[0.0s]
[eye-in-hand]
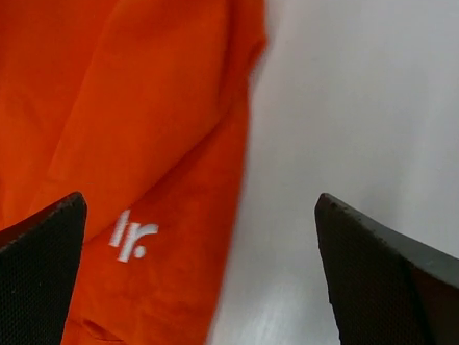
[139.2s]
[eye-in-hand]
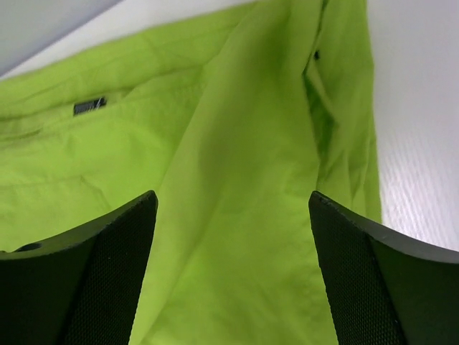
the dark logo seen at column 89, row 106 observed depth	31.1 centimeters
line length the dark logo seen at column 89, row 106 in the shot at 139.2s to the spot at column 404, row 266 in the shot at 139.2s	32.9 centimeters
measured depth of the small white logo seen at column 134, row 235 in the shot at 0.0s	25.4 centimeters
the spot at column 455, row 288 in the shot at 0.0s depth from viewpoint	7.5 centimeters
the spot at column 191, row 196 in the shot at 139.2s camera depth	24.9 centimeters
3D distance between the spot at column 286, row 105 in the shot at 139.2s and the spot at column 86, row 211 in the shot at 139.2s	26.1 centimeters
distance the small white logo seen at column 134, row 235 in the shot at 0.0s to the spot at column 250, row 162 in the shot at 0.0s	8.8 centimeters
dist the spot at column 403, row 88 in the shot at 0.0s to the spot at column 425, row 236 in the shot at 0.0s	9.1 centimeters
